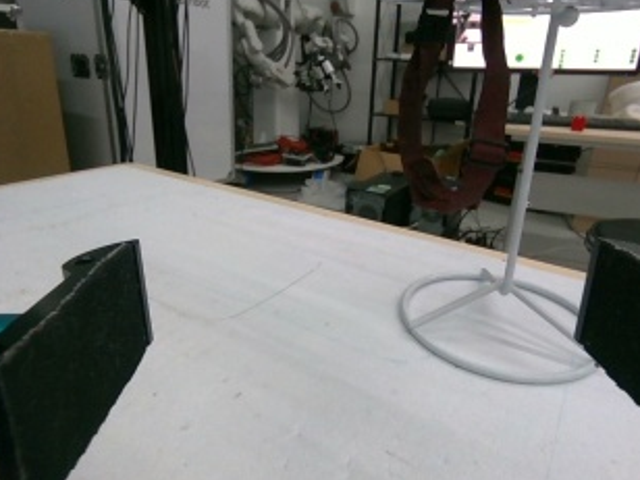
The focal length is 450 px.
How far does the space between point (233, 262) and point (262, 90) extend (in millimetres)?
3060

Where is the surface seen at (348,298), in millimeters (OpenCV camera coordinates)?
(21, 45, 347)

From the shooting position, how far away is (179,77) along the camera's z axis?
1456mm

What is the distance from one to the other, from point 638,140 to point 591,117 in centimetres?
23.1

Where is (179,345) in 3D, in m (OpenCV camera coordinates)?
(-0.089, 0.067, 0.284)

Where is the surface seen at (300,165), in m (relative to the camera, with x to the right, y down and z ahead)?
(-0.138, -0.514, 3.108)

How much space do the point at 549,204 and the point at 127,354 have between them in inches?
76.43

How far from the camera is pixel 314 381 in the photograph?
25.8cm

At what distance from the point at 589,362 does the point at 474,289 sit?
0.103 meters

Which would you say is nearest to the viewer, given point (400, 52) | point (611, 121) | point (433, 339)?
point (433, 339)

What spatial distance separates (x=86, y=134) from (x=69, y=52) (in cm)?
38.4

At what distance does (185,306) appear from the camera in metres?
0.328

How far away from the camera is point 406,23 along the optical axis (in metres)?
3.145

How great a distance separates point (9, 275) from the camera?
36.4cm

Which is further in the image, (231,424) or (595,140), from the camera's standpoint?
(595,140)

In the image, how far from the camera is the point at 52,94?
184.6 cm

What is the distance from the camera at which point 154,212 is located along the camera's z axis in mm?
515

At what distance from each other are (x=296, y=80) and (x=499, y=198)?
5.028 ft

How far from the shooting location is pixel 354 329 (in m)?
0.309

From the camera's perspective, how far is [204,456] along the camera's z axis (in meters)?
0.207

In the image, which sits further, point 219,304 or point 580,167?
point 580,167

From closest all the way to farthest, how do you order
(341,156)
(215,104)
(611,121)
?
(611,121), (215,104), (341,156)

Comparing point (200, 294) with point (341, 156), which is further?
point (341, 156)
